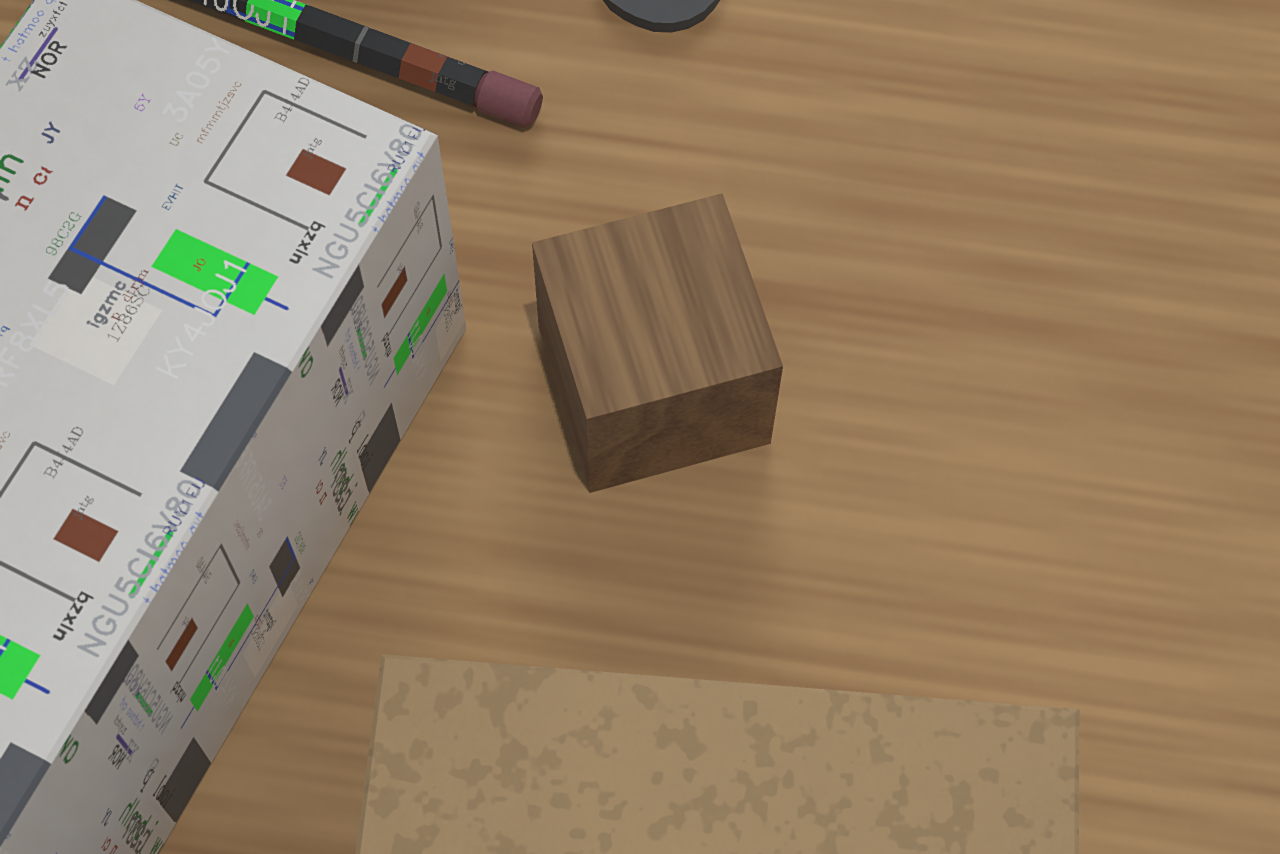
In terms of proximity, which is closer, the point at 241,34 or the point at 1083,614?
the point at 1083,614

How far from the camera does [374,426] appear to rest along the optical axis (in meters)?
0.38

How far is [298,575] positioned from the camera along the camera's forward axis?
1.228 feet

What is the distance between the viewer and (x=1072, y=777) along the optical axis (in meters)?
0.34

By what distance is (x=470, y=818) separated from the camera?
0.34 metres

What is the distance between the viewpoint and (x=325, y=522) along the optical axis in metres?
0.38

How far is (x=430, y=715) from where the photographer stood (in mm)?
343

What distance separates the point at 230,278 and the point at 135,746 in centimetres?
7.1

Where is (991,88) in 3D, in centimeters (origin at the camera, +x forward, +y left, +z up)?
(42.6, -6.6, 6.4)

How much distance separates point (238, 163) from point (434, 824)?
0.338 ft

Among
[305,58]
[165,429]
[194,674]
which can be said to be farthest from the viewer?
[305,58]

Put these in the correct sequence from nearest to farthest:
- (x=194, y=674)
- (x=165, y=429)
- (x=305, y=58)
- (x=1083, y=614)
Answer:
(x=165, y=429) < (x=194, y=674) < (x=1083, y=614) < (x=305, y=58)

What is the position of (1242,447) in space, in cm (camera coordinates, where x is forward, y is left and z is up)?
(39.8, -10.6, -0.4)

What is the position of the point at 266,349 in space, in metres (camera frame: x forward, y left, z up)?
(0.327, 0.054, 0.011)

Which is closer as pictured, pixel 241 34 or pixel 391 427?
pixel 391 427

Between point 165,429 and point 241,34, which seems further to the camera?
point 241,34

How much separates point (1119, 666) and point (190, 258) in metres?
0.17

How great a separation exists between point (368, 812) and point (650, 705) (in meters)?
0.04

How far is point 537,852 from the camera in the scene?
0.34m

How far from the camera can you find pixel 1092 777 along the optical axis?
37.5 cm

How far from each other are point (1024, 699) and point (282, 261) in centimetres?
14.5

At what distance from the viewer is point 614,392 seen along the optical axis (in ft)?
1.20

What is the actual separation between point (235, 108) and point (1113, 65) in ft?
0.57
